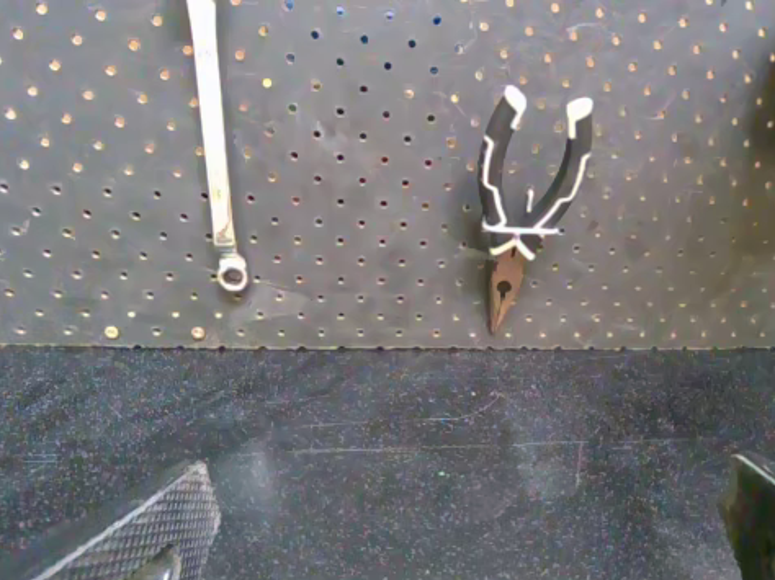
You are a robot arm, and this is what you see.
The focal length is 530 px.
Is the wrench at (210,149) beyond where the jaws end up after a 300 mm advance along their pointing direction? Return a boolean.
False

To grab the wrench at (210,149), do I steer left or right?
Left.

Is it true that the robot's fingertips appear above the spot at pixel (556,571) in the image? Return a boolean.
True.

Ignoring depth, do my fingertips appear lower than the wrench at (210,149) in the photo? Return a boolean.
True.

